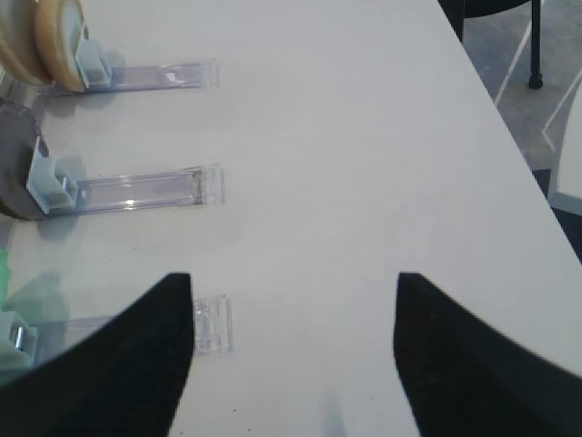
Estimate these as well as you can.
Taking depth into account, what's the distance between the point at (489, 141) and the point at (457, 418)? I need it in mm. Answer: It's about 402 mm.
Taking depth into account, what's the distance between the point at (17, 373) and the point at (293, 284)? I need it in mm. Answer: It's about 191 mm.
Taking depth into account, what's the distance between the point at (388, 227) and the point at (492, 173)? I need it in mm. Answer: It's about 115 mm.
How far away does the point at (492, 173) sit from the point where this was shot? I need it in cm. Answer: Close to 41.6 cm.
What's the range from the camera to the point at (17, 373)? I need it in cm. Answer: About 31.1 cm from the camera.
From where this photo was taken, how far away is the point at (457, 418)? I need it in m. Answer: Roughly 0.083 m from the viewpoint.
